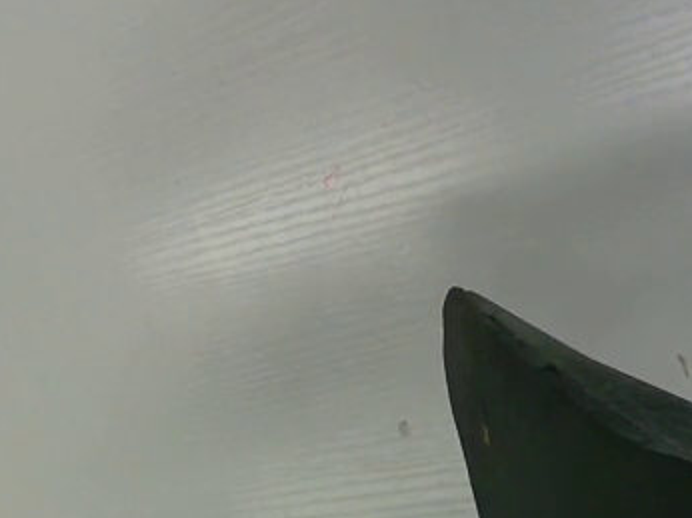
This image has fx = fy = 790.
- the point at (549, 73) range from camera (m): 0.241
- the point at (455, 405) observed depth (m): 0.148
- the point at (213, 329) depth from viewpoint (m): 0.300
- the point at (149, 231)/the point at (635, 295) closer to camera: point at (635, 295)
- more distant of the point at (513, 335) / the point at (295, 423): point at (295, 423)
